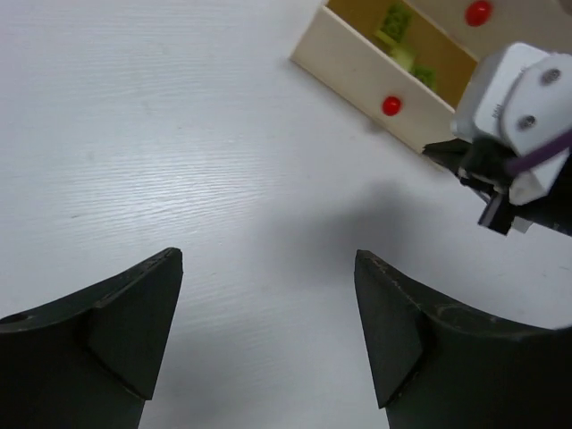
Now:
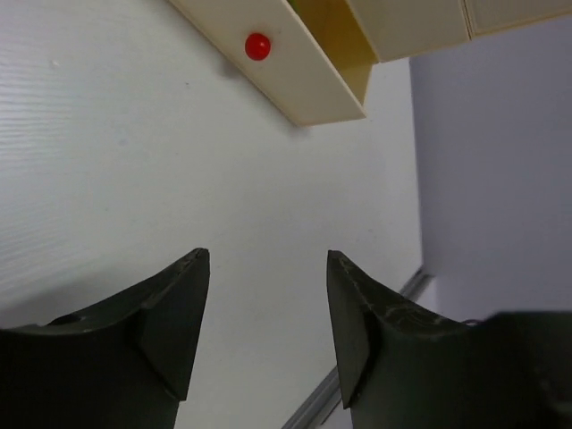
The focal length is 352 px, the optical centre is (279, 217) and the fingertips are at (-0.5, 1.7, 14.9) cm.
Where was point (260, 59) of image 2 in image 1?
[393, 114]
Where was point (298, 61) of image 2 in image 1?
[424, 109]
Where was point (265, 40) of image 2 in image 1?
[396, 100]
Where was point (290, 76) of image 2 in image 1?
[421, 122]
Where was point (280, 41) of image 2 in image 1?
[406, 98]
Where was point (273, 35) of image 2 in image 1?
[401, 95]
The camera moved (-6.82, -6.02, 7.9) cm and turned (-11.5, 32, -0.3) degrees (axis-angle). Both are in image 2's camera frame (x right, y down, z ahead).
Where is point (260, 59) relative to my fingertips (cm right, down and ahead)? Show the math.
Match in image 1: (393, 114)
Lens distortion: small
Without the rotation = (393, 114) rotated by (11.5, -32, 0.3) degrees = (192, 33)
Shift in x = 192 − 260 = -68 px
Pixels from centre = 192 − 279 = -87 px
Depth = (focal length × move right − pixels from centre × move ahead) / shift = (352 × (-6.82) − (-87) × 7.9) / (-68) = (-2400.64 − (-687.3)) / (-68) = -1713.34 / (-68) = 25.2 cm
Right of the camera = (x − centre x) × depth / focal length = (260 − 279) × 25.2 / 352 = -1.4 cm
Down from the camera = (y − centre y) × depth / focal length = (59 − 217) × 25.2 / 352 = -11.3 cm
From the fingertips = (right, down, depth) − fingertips = (-1.4, -11.3, 25.2) − (-0.5, 1.7, 14.9) = (-0.9, -13.0, 10.3) cm
Is that point where the fingertips would close? no
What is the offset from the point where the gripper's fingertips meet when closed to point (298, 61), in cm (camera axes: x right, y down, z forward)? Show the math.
Match in image 1: (424, 109)
Lens distortion: small
Without the rotation = (424, 109) rotated by (11.5, -32, 0.3) degrees = (223, 35)
Shift in x = 223 − 298 = -75 px
Pixels from centre = 223 − 279 = -56 px
Depth = (focal length × move right − pixels from centre × move ahead) / shift = (352 × (-6.82) − (-56) × 7.9) / (-75) = (-2400.64 − (-442.4)) / (-75) = -1958.24 / (-75) = 26.1 cm
Right of the camera ≈ 1.5 cm
Down from the camera ≈ -11.7 cm
From the fingertips = (right, down, depth) − fingertips = (1.5, -11.7, 26.1) − (-0.5, 1.7, 14.9) = (2.0, -13.4, 11.2) cm
Is that point where the fingertips would close? no
